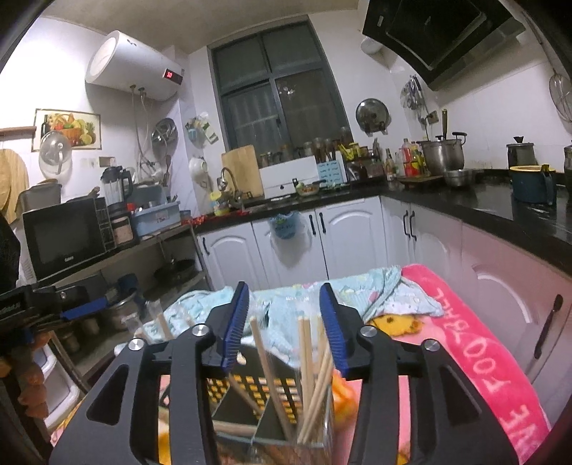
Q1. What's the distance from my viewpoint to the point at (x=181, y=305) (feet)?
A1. 2.0

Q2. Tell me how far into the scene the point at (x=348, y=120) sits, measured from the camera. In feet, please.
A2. 5.4

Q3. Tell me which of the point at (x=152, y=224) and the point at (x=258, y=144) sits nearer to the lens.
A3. point at (x=152, y=224)

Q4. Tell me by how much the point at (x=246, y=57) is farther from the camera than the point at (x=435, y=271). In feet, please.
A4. 3.6

